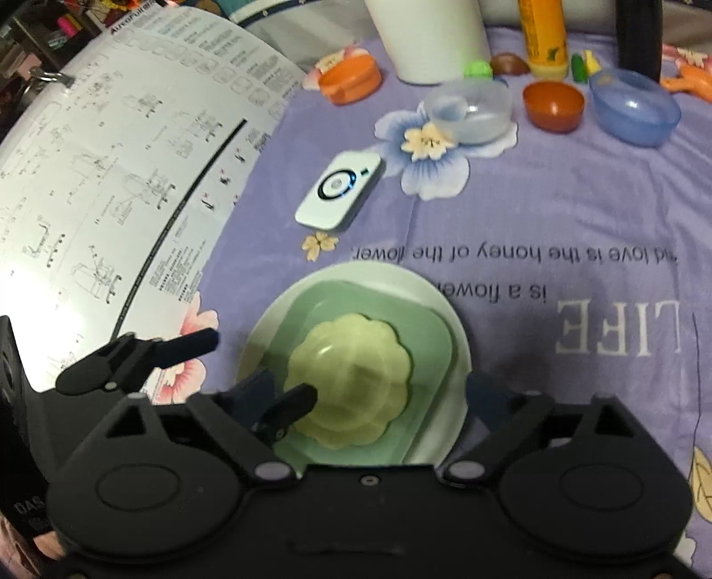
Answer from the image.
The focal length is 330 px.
### Give the pixel coordinates of the round white plate. Write NOT_FOUND for anything that's not in the picture.
<454, 321>

### Please tell me the depth of the green square plate as seen from the camera. In cm, please. Write NOT_FOUND for anything that's not in the picture.
22.4

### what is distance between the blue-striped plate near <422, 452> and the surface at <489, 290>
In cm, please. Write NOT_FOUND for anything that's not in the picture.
NOT_FOUND

### i need the depth for the surface at <131, 83>
In cm, please.
37.4

### From the surface at <521, 226>, how far is the surface at <284, 108> (cm)?
50.0

